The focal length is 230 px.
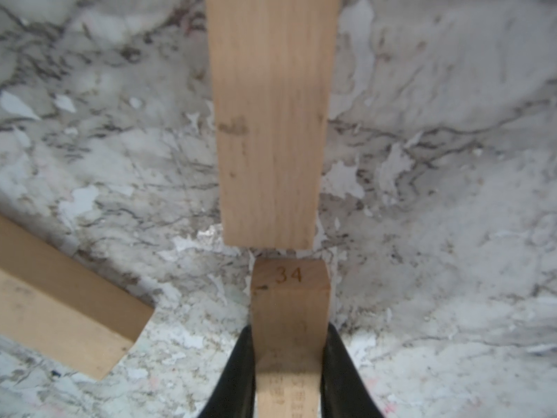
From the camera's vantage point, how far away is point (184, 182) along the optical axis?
2.83 inches

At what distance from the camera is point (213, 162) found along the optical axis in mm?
69

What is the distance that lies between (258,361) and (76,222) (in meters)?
0.075

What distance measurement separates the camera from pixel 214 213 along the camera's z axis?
0.249 feet

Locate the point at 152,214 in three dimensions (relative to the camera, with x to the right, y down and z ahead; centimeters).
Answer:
(-4.1, 0.1, 7.7)

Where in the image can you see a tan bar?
[289, 289]

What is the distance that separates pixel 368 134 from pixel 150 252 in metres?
0.080

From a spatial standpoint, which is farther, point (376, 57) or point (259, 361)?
point (259, 361)

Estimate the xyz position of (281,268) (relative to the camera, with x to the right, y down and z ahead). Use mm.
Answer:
(1, 18, 77)

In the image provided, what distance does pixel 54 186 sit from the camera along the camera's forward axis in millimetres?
74

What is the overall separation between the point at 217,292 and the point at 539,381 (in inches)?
5.90

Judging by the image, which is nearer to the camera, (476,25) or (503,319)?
(476,25)

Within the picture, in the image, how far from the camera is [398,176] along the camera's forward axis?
69 millimetres

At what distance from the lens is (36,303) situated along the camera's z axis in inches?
2.96

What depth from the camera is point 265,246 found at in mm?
63

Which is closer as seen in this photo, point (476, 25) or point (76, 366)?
point (476, 25)

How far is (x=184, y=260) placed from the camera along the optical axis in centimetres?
8.4

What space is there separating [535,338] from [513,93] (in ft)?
0.316
